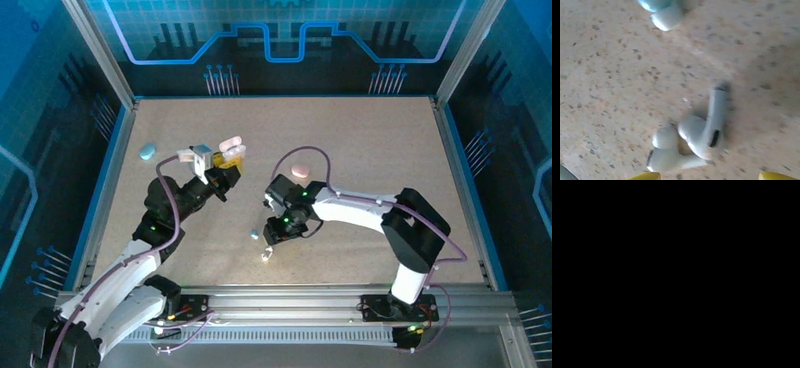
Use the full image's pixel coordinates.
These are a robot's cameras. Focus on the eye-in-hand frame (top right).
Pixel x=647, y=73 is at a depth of 0.144 m.
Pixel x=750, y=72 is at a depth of 0.117 m.
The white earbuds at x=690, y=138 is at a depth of 0.128 m.
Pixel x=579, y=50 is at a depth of 0.163 m.
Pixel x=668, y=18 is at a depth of 0.117 m.
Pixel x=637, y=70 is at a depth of 0.147 m.
